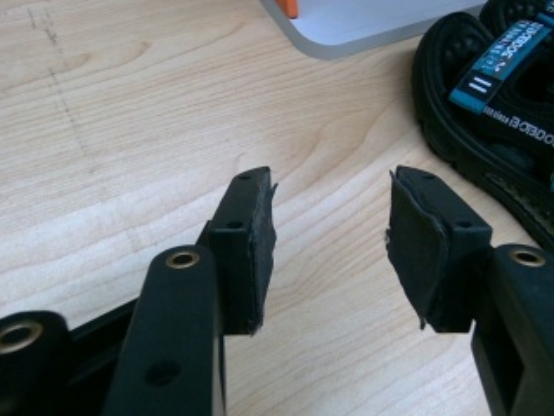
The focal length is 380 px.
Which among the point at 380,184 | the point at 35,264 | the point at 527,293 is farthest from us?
the point at 380,184

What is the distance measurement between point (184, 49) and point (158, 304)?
209mm

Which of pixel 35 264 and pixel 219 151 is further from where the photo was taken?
pixel 219 151

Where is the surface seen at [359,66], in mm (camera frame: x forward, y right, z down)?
(251, 56, -96)

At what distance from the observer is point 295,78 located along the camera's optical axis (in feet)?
0.779

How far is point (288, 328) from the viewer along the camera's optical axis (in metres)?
0.167

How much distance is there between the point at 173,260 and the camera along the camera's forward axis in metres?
0.077

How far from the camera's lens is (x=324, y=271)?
7.15 inches

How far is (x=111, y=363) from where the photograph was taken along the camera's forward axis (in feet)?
0.218

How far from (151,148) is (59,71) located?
0.071m

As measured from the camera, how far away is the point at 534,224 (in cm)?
19.3

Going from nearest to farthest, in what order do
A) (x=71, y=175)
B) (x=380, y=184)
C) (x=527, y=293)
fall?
(x=527, y=293)
(x=71, y=175)
(x=380, y=184)

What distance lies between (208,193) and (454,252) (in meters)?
0.138

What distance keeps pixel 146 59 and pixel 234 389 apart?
18.7cm

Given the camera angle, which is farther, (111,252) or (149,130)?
(149,130)

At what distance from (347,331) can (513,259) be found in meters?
0.112

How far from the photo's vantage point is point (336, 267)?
0.183 metres

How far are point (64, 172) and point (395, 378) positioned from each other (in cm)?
18.1

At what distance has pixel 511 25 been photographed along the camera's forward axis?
22.0 centimetres

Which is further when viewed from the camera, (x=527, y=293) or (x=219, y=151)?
(x=219, y=151)

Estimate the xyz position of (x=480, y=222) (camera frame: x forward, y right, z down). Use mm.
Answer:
(76, 43, 3)

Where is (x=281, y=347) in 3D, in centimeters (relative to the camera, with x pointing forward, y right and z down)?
(16.3, 0.2, 6.1)

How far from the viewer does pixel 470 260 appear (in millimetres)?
76
